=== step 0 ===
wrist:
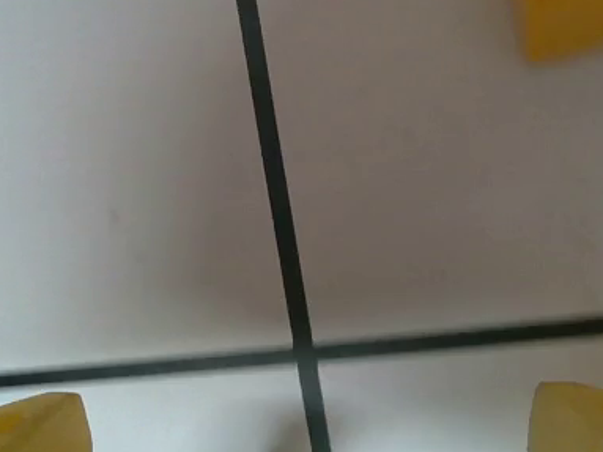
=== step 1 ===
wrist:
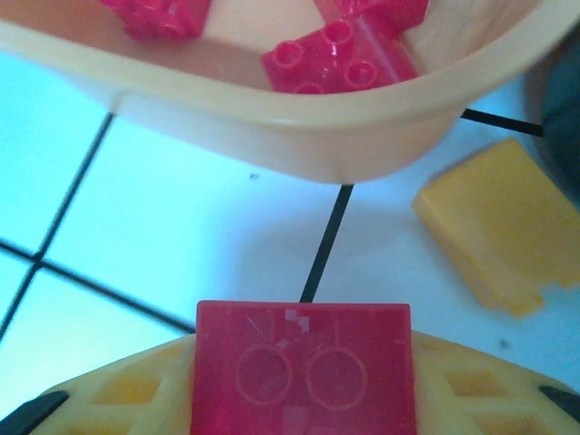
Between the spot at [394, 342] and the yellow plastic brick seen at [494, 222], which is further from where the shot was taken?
yellow plastic brick seen at [494, 222]
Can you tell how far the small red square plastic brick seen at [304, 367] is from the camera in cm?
6
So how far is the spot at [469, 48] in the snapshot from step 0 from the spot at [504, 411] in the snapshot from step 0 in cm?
7
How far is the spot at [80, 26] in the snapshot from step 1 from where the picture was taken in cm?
13
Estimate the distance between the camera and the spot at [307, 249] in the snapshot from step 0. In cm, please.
12
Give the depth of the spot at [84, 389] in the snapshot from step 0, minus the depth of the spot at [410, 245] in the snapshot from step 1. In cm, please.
2
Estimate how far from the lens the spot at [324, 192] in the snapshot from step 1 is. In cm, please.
12
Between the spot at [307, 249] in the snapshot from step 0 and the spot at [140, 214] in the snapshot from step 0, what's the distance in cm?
4
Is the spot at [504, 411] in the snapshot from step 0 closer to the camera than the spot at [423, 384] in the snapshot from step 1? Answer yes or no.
No.
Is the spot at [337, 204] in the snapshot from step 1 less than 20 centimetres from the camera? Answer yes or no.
Yes.
